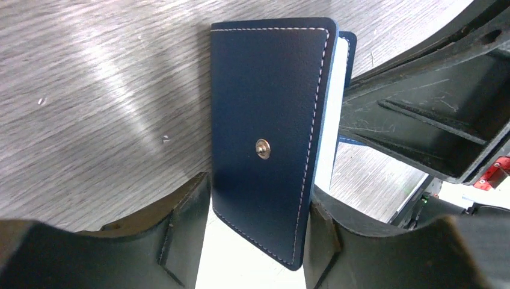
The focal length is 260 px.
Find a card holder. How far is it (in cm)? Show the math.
Position in the image: (275, 67)
Edges: (283, 19), (283, 264)
Span in pixels = 264 - 19 = 245 px
Actual span ≈ 10.5 cm
Distance = focal length * actual span / span in pixels = 260 * 10.5 / 245 = 11.1 cm
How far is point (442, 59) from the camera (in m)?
0.112
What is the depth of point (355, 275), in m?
0.060
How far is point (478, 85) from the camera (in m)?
0.117
